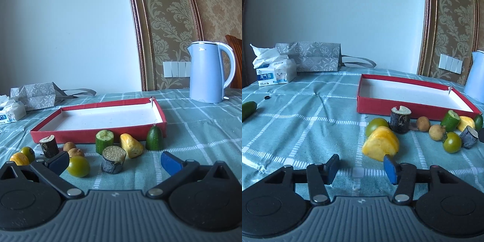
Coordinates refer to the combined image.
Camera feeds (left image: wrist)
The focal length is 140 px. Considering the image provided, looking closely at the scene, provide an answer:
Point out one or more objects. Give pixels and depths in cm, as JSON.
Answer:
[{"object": "tissue pack", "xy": [9, 112], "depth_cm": 45.8}, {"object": "yellow chunk", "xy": [19, 159], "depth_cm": 18.8}, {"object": "shallow red box", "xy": [90, 134], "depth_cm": 27.1}, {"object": "grey paper bag", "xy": [35, 95], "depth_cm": 57.5}, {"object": "blue kettle", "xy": [210, 71], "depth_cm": 40.8}]

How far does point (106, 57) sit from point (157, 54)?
12.01 inches

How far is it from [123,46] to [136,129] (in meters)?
0.649

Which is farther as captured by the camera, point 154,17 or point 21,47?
point 21,47

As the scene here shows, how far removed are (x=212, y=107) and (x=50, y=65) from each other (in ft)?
3.122

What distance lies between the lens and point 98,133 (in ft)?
0.823

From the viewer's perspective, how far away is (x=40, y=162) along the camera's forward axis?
0.265ft

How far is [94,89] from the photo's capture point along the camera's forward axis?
84.9 cm

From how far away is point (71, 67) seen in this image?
80.6 cm

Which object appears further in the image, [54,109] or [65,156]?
[54,109]

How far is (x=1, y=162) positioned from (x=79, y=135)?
214 mm

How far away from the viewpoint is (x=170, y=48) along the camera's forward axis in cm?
65.8

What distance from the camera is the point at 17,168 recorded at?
0.210 ft

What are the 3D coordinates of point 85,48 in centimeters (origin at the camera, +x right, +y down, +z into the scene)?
(-21.3, -44.4, 75.6)

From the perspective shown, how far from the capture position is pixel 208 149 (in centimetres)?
21.7

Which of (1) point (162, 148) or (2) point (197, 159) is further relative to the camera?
(1) point (162, 148)

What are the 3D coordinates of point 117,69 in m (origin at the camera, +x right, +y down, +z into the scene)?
(-0.021, -0.304, 0.788)

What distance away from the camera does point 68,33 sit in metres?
0.722
